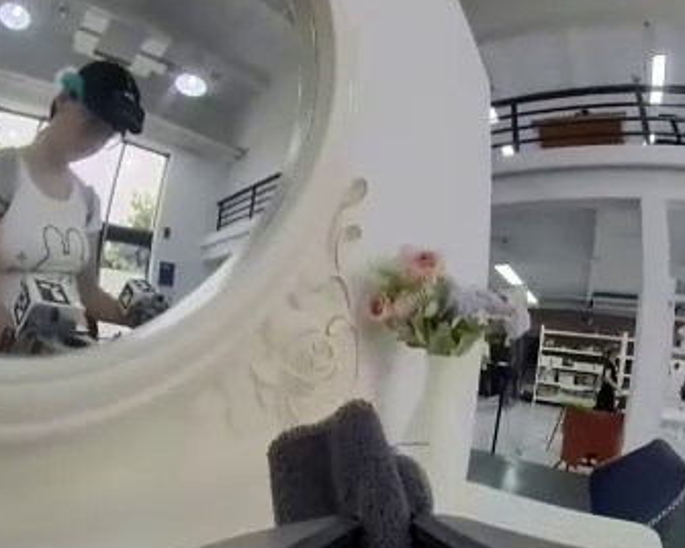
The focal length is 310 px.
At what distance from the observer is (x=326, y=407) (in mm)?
334

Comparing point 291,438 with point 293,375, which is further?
point 293,375

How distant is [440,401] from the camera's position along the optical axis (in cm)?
38.9

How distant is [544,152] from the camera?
2594mm

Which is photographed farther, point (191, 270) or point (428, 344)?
point (428, 344)

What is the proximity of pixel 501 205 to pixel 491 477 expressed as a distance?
260.3 centimetres

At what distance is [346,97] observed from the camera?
1.267 feet

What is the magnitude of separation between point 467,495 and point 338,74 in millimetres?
590

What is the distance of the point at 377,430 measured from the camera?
0.371 feet

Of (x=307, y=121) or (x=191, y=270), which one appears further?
(x=307, y=121)

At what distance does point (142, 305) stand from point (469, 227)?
0.797 metres

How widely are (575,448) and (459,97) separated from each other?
270.1 centimetres

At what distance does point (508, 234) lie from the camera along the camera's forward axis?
3952 mm

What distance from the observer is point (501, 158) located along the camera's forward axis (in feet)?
9.456

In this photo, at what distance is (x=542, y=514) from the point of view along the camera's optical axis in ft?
0.888

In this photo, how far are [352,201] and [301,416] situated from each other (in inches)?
10.37

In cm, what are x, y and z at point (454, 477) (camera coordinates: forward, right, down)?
(36.6, 16.4, 29.5)

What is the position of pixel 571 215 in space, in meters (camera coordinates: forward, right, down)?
(2.924, 2.442, -0.772)

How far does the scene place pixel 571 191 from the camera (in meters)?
2.398

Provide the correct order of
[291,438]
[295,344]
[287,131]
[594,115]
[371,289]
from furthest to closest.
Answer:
1. [594,115]
2. [371,289]
3. [287,131]
4. [295,344]
5. [291,438]

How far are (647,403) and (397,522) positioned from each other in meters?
2.766

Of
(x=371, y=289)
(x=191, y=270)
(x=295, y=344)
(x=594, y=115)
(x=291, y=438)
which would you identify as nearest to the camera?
(x=291, y=438)

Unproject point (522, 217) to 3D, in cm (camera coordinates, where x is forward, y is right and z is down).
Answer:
(328.8, 203.0, -73.9)
